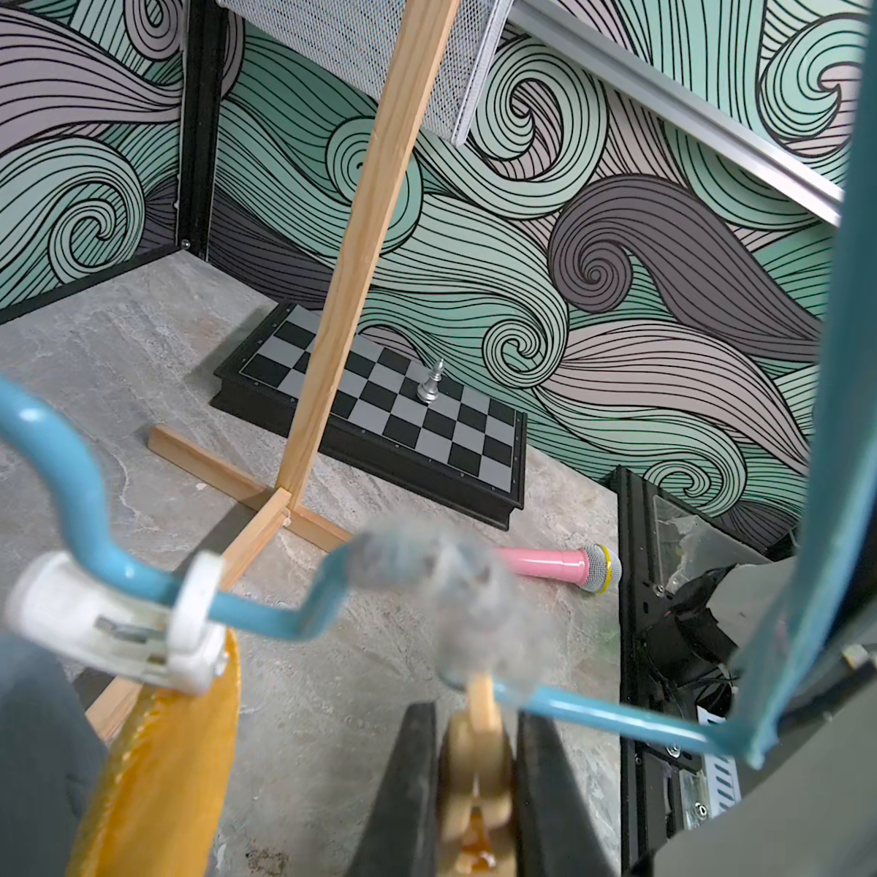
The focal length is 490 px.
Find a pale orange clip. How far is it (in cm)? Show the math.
Pixel: (476, 767)
Edges: (439, 776), (514, 776)
Size in pixels = 514 − 439 = 75 px
Physical size ≈ 1.1 cm
Depth = focal length × physical size / size in pixels = 490 × 1.1 / 75 = 7.2 cm
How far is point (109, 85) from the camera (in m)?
0.526
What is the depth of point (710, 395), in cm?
71.3
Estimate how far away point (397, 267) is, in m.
0.713
